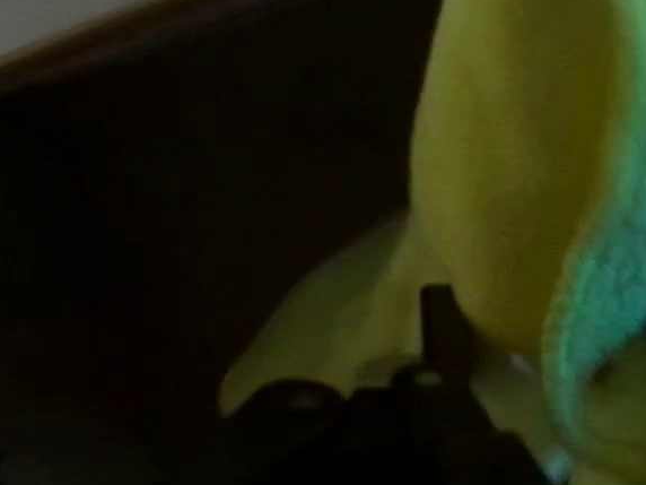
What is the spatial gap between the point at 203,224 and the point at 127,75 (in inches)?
3.63

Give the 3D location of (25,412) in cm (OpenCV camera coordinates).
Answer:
(-12.8, 7.3, 37.4)

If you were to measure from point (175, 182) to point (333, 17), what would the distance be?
13.1cm

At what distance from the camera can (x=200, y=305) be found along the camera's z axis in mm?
501

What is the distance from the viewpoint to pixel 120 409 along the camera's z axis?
434 mm

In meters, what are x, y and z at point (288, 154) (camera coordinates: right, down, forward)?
(-0.018, -0.049, 0.461)

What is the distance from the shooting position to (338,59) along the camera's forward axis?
43.6 centimetres

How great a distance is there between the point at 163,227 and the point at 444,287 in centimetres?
34.6

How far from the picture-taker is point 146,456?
17.20 inches

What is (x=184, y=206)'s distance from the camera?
0.482 meters

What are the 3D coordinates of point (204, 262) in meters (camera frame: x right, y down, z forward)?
(-0.068, 0.012, 0.491)

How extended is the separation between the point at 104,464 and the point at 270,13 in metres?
0.236

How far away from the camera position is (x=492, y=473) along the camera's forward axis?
0.313 feet

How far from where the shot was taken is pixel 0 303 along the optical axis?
383 mm

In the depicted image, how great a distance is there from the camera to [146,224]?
19.21 inches

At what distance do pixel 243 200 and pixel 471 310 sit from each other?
0.338 metres

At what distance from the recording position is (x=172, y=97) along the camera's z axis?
0.461 m
